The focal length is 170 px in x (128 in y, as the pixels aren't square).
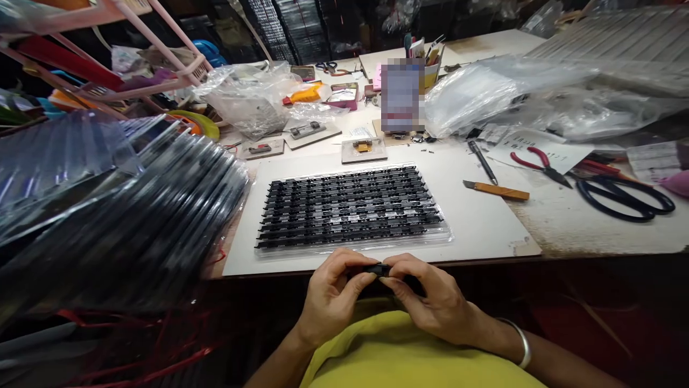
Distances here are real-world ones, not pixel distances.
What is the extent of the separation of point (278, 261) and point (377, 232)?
17.7 cm

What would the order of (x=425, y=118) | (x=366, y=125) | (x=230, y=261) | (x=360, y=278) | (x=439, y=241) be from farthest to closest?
(x=366, y=125) > (x=425, y=118) > (x=230, y=261) > (x=439, y=241) > (x=360, y=278)

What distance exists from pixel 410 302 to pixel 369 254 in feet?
0.33

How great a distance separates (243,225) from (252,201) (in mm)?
65

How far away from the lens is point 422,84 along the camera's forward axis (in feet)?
1.11

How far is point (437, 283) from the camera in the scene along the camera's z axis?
0.505 feet

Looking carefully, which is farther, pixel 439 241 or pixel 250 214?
pixel 250 214

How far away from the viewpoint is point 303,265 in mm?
269

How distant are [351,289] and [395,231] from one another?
12.1cm

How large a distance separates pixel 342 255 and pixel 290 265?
12.6 cm

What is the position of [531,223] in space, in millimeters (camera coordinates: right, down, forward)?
(292, 67, 272)

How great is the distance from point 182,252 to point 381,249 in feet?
1.04

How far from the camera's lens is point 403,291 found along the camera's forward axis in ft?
0.59

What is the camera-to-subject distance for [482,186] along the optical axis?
31.1 centimetres

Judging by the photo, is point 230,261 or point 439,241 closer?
point 439,241

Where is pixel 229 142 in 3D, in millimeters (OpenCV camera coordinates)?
(-375, -207, 517)

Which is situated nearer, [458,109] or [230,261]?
[230,261]

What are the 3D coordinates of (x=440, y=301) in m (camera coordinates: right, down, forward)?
(0.082, 0.132, 0.153)

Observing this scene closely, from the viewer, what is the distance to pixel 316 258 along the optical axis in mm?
271

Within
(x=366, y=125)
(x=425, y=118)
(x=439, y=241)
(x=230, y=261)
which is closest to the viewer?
(x=439, y=241)

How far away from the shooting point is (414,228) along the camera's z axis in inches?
10.35

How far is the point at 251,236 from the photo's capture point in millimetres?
302

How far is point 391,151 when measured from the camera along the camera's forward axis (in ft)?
1.31
